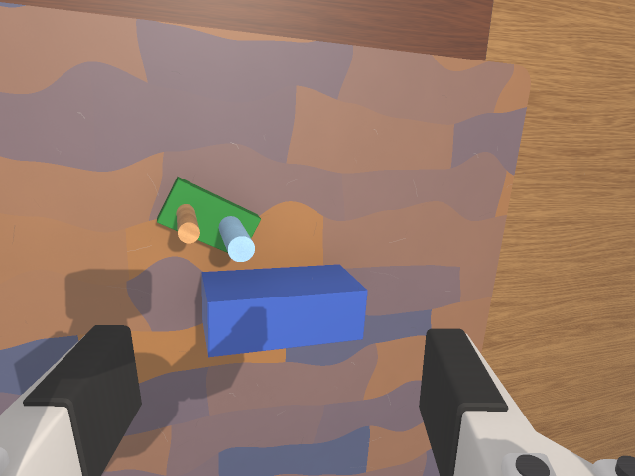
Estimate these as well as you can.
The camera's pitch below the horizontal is 65 degrees.
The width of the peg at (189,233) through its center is 1.2 centimetres.
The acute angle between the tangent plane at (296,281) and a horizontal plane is 90 degrees.
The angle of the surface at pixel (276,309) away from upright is 90 degrees.
